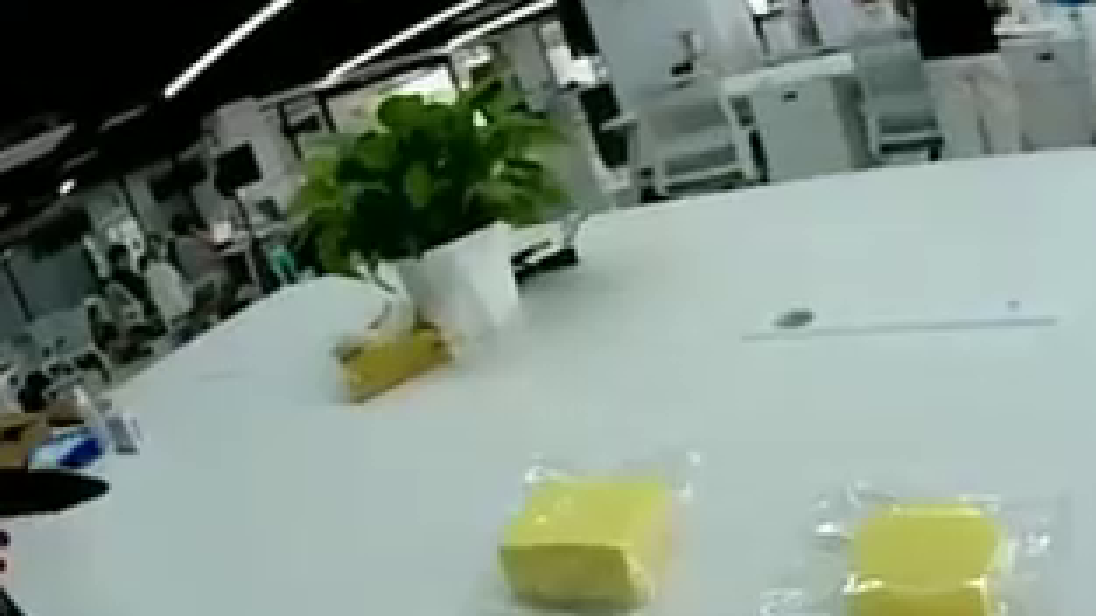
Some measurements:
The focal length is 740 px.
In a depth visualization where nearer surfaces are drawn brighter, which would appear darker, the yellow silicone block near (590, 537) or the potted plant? the potted plant
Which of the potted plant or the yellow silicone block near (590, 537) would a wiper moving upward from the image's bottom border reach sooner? the yellow silicone block
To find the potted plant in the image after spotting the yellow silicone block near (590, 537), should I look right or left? left
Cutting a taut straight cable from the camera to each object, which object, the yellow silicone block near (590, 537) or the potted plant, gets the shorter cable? the yellow silicone block
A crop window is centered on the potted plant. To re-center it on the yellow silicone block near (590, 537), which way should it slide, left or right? right
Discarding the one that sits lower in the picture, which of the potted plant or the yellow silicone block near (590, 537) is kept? the potted plant
